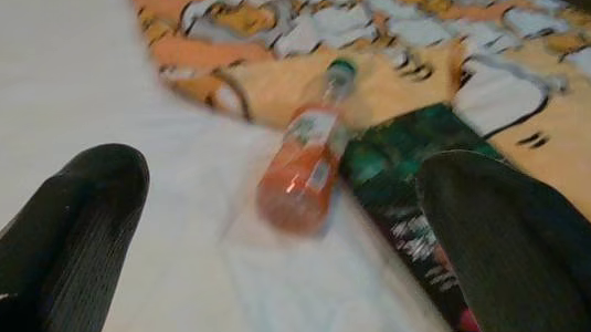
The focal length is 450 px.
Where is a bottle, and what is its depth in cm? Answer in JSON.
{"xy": [295, 186], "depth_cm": 31.4}
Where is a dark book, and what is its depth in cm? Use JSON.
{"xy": [383, 157], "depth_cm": 38.3}
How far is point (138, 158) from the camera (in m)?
0.096
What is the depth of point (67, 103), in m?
0.462
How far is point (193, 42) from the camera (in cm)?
57.0
